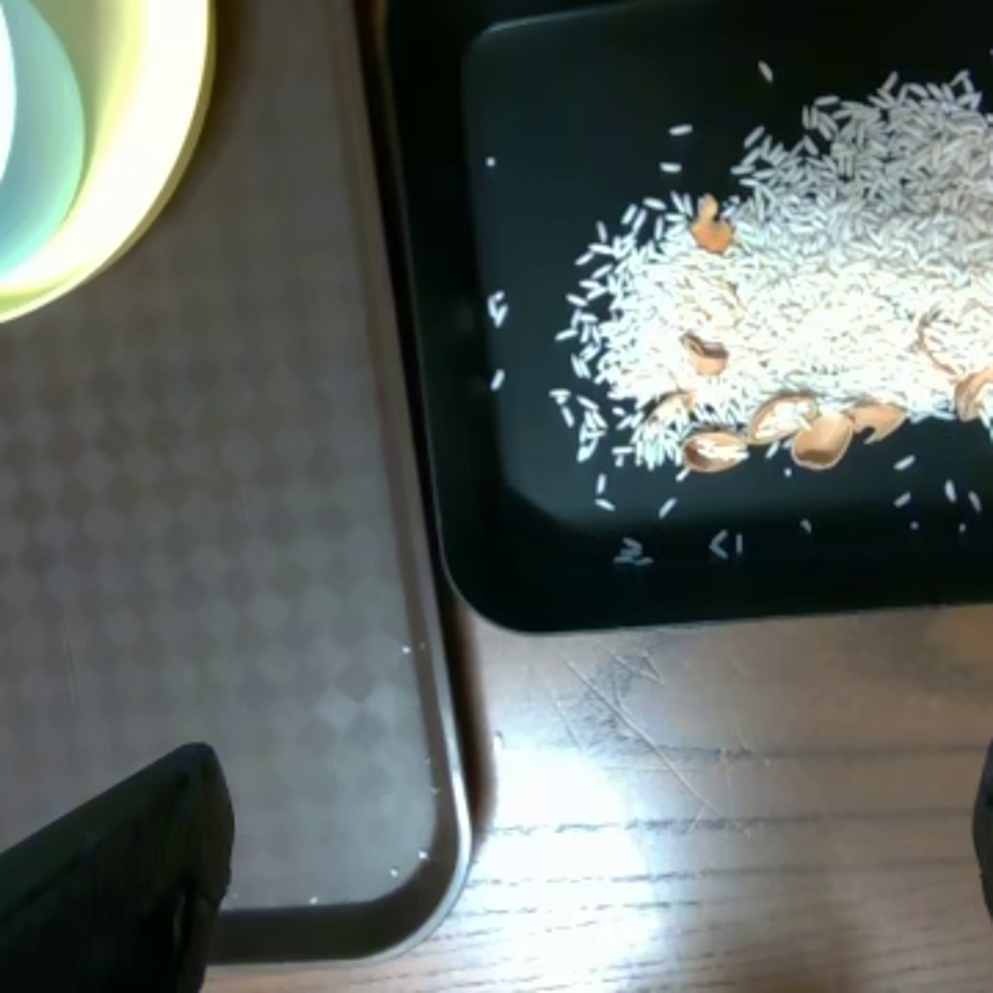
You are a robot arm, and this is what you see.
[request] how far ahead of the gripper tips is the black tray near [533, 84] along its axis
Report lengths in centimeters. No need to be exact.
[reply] Around 22 cm forward.
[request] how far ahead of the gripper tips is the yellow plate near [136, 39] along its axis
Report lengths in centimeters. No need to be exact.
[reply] Around 23 cm forward.
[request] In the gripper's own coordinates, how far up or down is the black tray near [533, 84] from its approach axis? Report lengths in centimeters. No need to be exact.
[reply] The up/down move of the end effector in its own frame that lines it up with the black tray near [533, 84] is 7 cm up.
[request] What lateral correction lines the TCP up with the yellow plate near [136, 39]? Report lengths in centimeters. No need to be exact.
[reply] 14 cm left to line up with the yellow plate near [136, 39].
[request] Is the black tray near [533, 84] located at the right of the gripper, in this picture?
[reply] no
